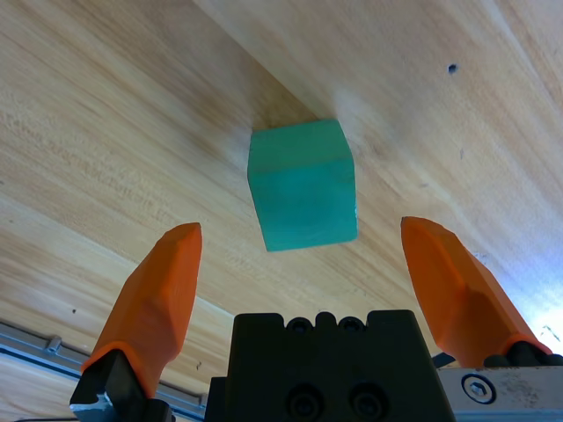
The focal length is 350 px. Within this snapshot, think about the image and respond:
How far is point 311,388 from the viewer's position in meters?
0.065

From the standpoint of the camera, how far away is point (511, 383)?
0.070 meters

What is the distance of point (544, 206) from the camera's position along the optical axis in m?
0.191

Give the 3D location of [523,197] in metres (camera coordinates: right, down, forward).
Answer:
(0.133, -0.009, 0.187)

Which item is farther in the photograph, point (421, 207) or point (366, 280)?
point (366, 280)

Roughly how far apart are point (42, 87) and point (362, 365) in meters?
0.167

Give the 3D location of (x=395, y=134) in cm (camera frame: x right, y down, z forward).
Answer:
(5.5, -3.8, 16.4)

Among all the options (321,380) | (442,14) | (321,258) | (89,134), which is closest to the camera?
(321,380)

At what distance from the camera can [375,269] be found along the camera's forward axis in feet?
0.718

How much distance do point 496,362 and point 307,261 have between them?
139mm

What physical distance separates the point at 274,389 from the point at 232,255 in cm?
14.8

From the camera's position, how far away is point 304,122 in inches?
6.30

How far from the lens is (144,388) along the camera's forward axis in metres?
0.085

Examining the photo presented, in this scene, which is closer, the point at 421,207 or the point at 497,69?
the point at 497,69

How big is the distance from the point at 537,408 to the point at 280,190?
0.096 m

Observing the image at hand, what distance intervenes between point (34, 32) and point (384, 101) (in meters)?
0.147

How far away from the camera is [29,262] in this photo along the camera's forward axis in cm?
21.0

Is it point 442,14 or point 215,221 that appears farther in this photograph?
point 215,221

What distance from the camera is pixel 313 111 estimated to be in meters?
0.157

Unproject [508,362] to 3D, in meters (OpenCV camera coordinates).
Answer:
(0.053, 0.035, 0.080)

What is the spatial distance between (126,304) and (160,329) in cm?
1.2

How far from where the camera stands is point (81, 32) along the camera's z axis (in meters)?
0.136

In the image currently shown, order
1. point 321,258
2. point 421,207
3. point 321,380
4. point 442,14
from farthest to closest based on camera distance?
point 321,258
point 421,207
point 442,14
point 321,380
